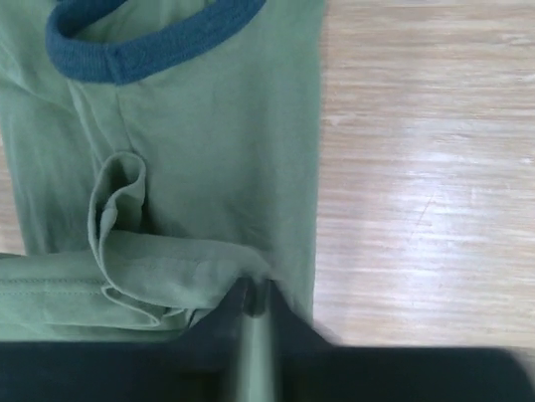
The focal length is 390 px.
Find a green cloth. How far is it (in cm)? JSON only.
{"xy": [163, 184], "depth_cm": 22.7}
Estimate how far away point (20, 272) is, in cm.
18.2
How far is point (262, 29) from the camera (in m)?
0.187
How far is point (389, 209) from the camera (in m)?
0.221
